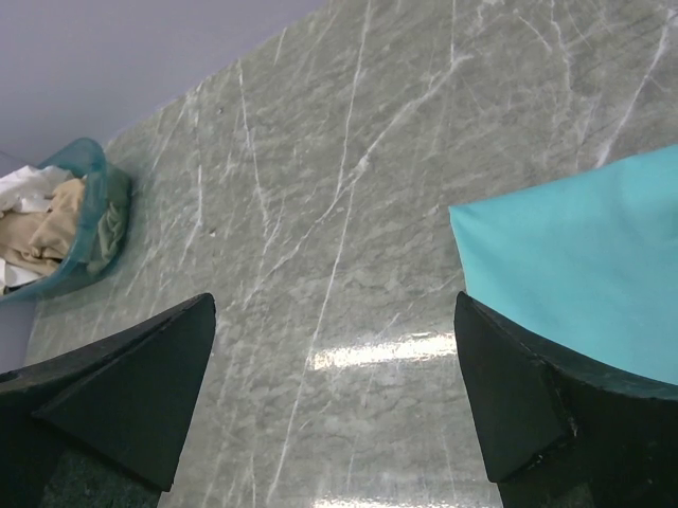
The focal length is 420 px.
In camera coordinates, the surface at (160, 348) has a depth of 4.2 inches.
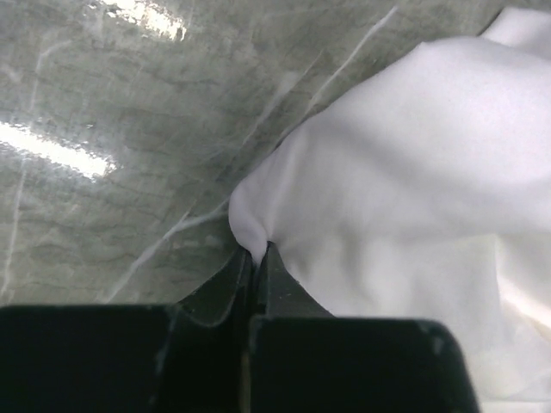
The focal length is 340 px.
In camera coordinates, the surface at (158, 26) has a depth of 4.5 inches.
